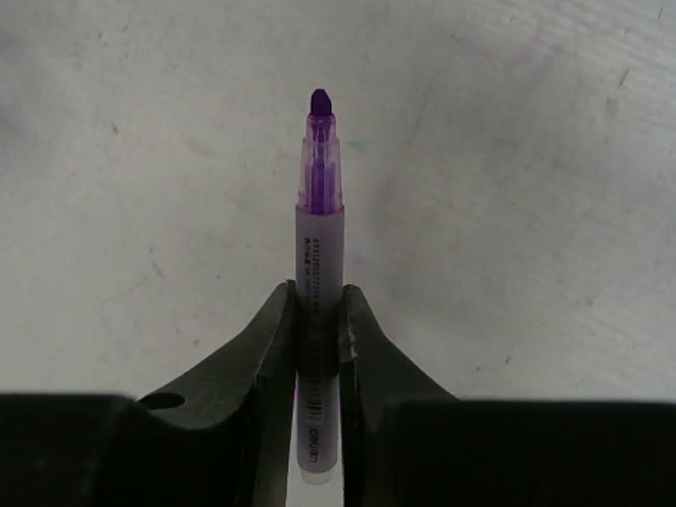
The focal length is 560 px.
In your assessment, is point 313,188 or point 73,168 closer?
point 313,188

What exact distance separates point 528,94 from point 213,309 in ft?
0.459

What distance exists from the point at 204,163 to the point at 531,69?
4.61 inches

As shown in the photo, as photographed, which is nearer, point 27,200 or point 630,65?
point 630,65

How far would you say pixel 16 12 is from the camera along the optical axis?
0.214m

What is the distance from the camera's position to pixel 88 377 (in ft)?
0.834

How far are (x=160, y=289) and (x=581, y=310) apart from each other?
0.520 ft

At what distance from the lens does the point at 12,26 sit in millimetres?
216

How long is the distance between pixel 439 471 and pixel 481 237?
158mm

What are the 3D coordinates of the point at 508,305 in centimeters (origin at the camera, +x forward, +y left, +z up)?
(18.8, -5.7, -1.7)

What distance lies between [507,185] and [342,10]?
0.253 feet

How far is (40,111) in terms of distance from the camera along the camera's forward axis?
0.223m

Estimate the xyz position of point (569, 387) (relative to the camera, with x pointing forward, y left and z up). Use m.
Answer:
(0.189, -0.078, -0.045)

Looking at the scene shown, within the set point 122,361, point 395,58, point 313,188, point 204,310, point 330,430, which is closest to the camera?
point 313,188

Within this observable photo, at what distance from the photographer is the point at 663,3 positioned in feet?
0.496

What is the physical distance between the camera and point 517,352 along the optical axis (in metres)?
0.191

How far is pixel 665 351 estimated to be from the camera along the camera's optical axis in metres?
0.177

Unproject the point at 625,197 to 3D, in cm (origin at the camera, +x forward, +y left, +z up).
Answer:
(16.8, -8.7, 1.7)

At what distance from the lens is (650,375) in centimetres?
18.0

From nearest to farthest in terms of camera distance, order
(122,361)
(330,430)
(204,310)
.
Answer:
(330,430), (204,310), (122,361)

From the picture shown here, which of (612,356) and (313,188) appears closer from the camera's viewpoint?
(313,188)

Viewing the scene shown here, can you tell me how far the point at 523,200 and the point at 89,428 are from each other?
0.163 meters

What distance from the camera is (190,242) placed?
0.219 metres
